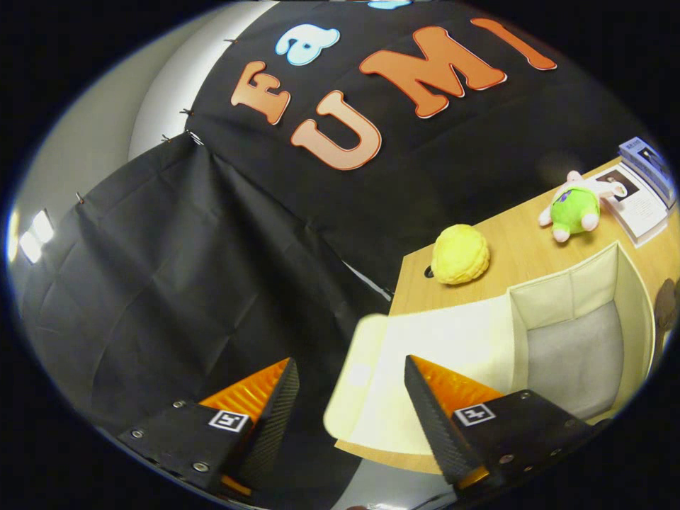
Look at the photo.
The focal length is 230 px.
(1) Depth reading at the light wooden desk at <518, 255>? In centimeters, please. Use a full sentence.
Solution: The depth of the light wooden desk at <518, 255> is 44.5 cm.
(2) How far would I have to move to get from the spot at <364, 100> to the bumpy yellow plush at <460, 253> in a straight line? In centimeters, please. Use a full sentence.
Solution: From the spot at <364, 100> to the bumpy yellow plush at <460, 253> it is 59.7 cm.
